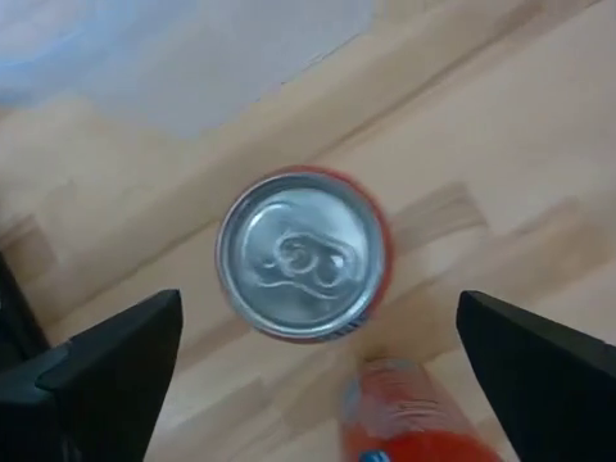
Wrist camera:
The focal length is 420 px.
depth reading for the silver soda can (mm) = 139
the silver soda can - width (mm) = 58
